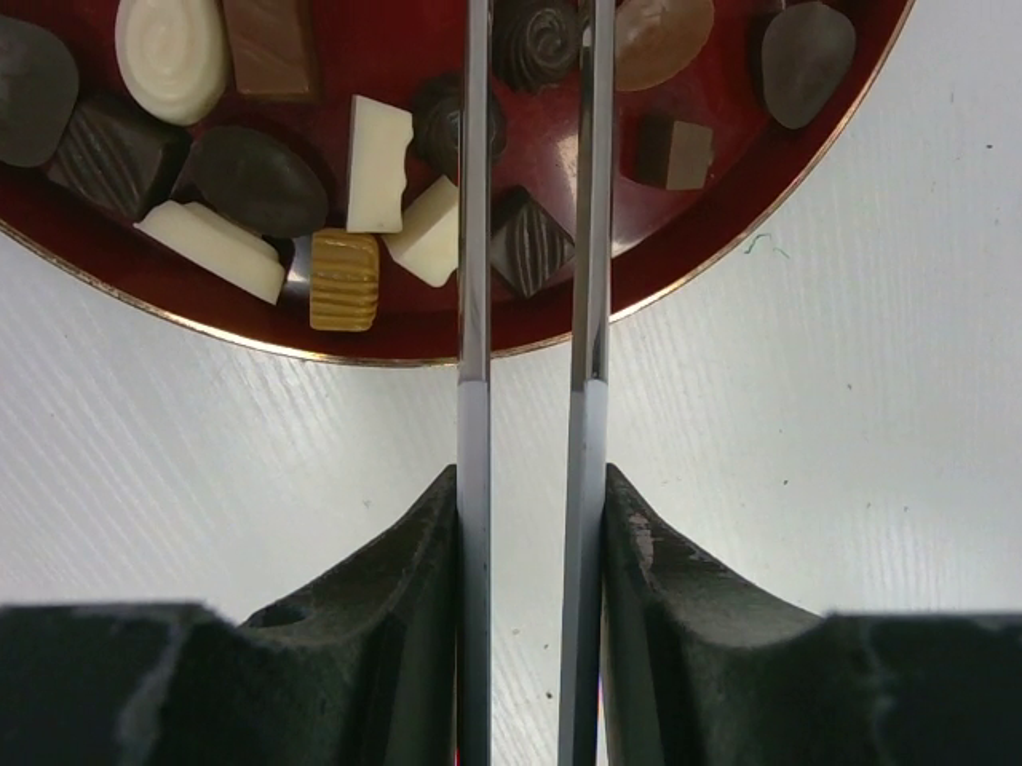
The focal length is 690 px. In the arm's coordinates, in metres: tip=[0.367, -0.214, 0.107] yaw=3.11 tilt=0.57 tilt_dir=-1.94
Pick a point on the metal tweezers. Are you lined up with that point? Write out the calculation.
Metal tweezers: at (578, 671)
Going straight down, the gripper lands at: (476, 347)
Offset right in the picture ≈ -0.002 m
Offset up in the picture ≈ -0.014 m
Picture right, in the arm's axes = (cos(yaw), sin(yaw)) = (cos(3.11), sin(3.11)) = (-1.000, 0.032)
Picture up, in the arm's axes = (-sin(yaw), cos(yaw)) = (-0.032, -1.000)
Move = offset right · picture right + offset up · picture up = -0.002 · (-1.000, 0.032) + (-0.014) · (-0.032, -1.000) = (0.002, 0.014) m
New position = tip + move = (0.367, -0.214) + (0.002, 0.014) = (0.369, -0.200) m
Length of the move = √(0.002² + 0.014²) = 0.014 m
Lined up (within 0.02 m)? 0.014 < 0.02, so yes
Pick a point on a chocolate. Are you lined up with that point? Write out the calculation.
Chocolate: at (0, 72)
Going straight down, the gripper lands at: (476, 347)
Offset right in the picture ≈ -0.114 m
Offset up in the picture ≈ 0.084 m
Picture right, in the arm's axes = (cos(yaw), sin(yaw)) = (cos(3.11), sin(3.11)) = (-1.000, 0.032)
Picture up, in the arm's axes = (-sin(yaw), cos(yaw)) = (-0.032, -1.000)
Move = offset right · picture right + offset up · picture up = -0.114 · (-1.000, 0.032) + 0.084 · (-0.032, -1.000) = (0.111, -0.088) m
New position = tip + move = (0.367, -0.214) + (0.111, -0.088) = (0.478, -0.302) m
Length of the move = √(0.111² + (-0.088)²) = 0.142 m
Lined up (within 0.02 m)? 0.142 ≥ 0.02, so no
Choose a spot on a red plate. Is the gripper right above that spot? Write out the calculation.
Red plate: at (392, 40)
Going straight down, the gripper lands at: (476, 347)
Offset right in the picture ≈ -0.021 m
Offset up in the picture ≈ 0.094 m
Picture right, in the arm's axes = (cos(yaw), sin(yaw)) = (cos(3.11), sin(3.11)) = (-1.000, 0.032)
Picture up, in the arm's axes = (-sin(yaw), cos(yaw)) = (-0.032, -1.000)
Move = offset right · picture right + offset up · picture up = -0.021 · (-1.000, 0.032) + 0.094 · (-0.032, -1.000) = (0.018, -0.095) m
New position = tip + move = (0.367, -0.214) + (0.018, -0.095) = (0.385, -0.309) m
Length of the move = √(0.018² + (-0.095)²) = 0.097 m
Lined up (within 0.02 m)? 0.097 ≥ 0.02, so no
